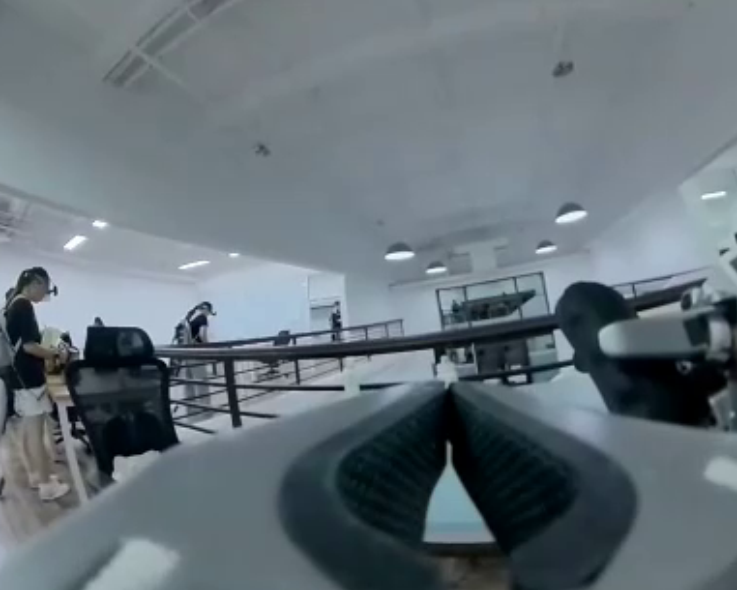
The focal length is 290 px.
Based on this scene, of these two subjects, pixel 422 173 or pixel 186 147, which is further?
pixel 422 173

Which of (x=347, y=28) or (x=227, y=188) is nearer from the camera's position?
(x=347, y=28)

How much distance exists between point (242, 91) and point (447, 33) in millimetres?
2366

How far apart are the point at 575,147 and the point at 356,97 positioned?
3.819m

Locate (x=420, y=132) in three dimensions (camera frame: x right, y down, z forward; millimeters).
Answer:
(672, -2338, 3731)

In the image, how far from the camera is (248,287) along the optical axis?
8319 millimetres

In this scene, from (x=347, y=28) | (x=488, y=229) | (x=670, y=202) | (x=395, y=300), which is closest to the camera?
(x=347, y=28)

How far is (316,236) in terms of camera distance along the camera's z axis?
5714 mm

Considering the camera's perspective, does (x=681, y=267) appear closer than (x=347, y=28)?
No

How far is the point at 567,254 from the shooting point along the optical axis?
701.0 cm

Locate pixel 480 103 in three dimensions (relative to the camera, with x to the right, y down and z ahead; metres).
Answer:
(1.359, -2.475, 3.036)

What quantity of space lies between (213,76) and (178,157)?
1038mm

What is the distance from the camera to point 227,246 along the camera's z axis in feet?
13.328

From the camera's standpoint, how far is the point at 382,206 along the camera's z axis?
6108 millimetres

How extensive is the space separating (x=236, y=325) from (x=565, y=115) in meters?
8.920

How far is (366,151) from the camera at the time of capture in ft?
13.843

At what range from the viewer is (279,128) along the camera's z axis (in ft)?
11.750

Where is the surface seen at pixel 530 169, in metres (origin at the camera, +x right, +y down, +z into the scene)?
(3.010, -2.347, 4.546)

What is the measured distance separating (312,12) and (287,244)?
11.919 feet

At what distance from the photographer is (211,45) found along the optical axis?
84.83 inches

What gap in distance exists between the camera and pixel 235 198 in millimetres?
3962

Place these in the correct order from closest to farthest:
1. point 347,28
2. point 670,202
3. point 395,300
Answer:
point 347,28 < point 670,202 < point 395,300

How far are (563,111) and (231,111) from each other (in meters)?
4.493
